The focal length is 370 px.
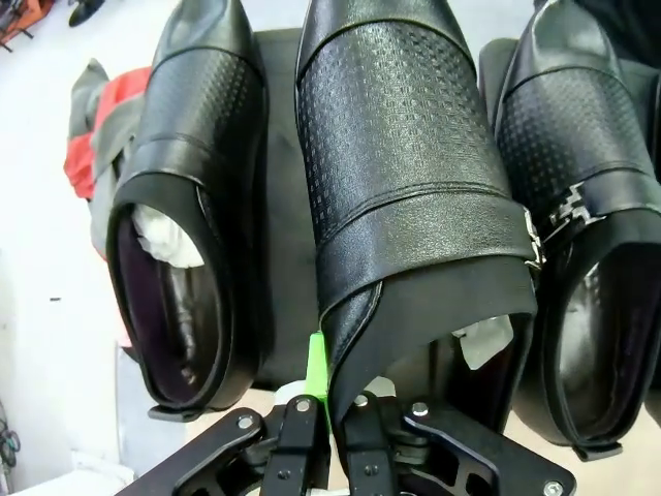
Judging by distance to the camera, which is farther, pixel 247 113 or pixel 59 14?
pixel 59 14

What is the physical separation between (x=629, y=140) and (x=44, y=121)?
8.051ft

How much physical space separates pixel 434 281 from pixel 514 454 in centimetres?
4.8

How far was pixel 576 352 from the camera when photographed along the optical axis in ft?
0.60

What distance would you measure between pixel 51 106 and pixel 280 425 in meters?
2.42

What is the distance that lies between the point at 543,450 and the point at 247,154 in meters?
0.34

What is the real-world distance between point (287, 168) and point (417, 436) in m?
0.19

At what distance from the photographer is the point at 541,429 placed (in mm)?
162

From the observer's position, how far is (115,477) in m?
1.23

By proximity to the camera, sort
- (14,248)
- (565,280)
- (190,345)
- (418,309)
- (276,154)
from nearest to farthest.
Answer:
(418,309) → (565,280) → (190,345) → (276,154) → (14,248)

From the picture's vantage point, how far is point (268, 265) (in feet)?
0.82

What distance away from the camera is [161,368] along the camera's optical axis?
18.6cm

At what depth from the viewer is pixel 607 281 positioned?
176 millimetres

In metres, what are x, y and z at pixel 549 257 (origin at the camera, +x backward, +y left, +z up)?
(-0.152, -0.099, -0.002)

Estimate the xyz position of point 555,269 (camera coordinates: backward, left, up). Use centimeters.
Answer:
(-14.8, -10.0, -0.7)

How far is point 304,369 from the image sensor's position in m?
0.25

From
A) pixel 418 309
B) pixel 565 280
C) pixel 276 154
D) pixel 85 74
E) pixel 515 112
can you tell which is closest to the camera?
pixel 418 309

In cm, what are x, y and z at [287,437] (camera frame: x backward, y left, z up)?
(-8.7, 1.2, -4.7)

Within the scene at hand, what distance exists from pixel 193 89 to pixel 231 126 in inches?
1.24

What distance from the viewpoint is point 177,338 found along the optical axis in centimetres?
21.1

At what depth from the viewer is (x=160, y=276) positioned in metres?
0.21

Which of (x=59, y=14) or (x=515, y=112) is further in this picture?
(x=59, y=14)

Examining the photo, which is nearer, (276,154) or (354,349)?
(354,349)
